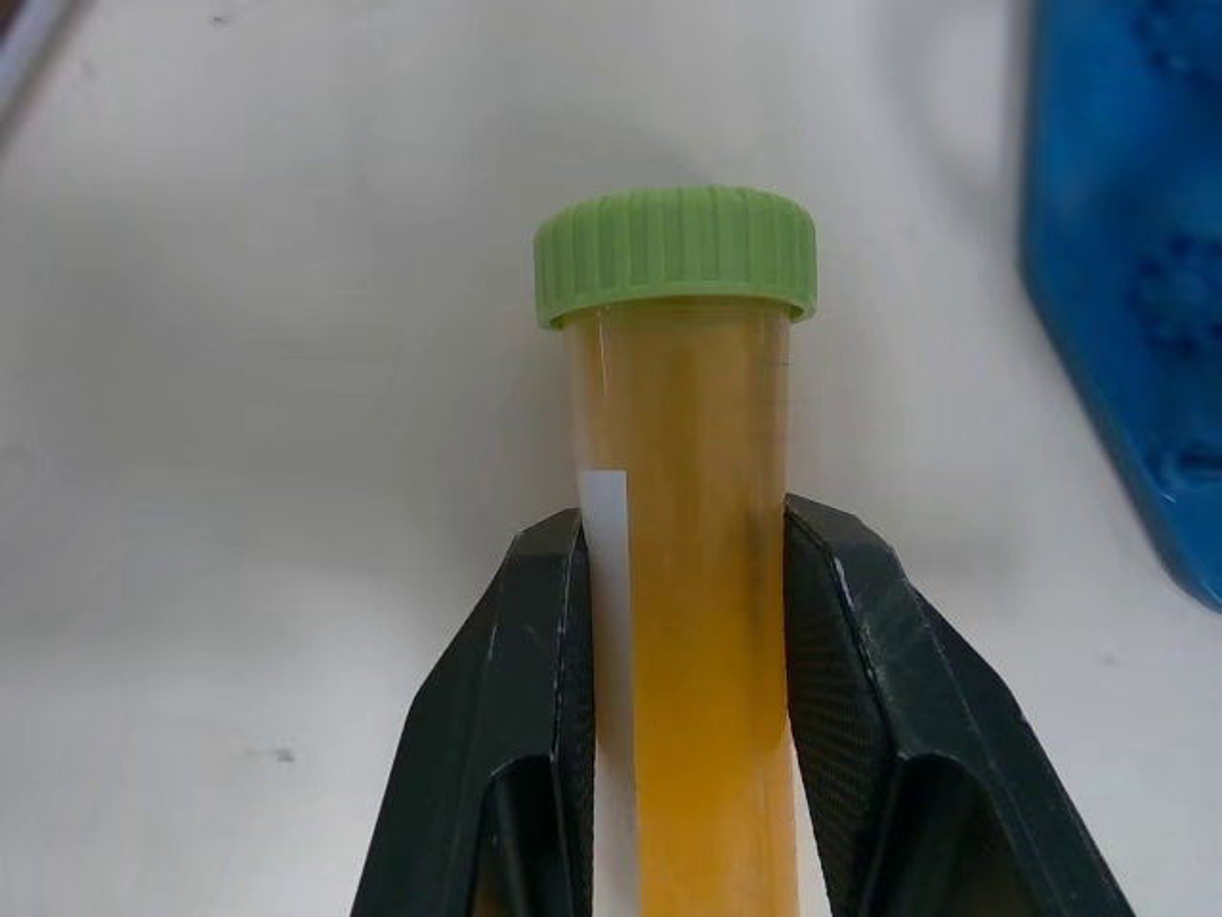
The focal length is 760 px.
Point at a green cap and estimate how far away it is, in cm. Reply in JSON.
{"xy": [701, 239], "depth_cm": 7.9}
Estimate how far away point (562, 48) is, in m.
0.111
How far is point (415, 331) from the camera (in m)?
0.110
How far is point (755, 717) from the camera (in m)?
0.088
